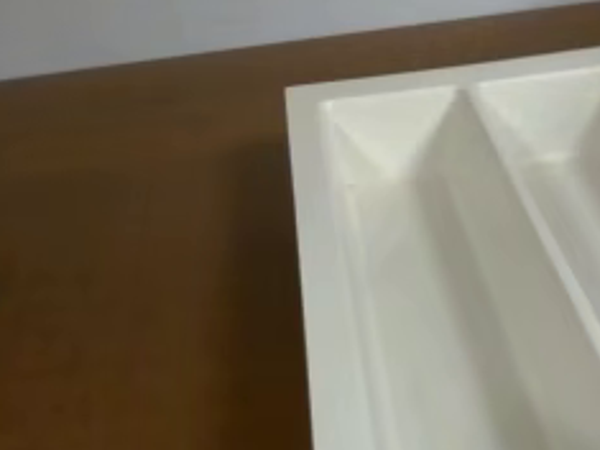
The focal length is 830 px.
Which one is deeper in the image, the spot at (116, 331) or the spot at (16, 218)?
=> spot at (16, 218)
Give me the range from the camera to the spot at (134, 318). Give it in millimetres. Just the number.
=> 385
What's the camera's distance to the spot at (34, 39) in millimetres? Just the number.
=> 610
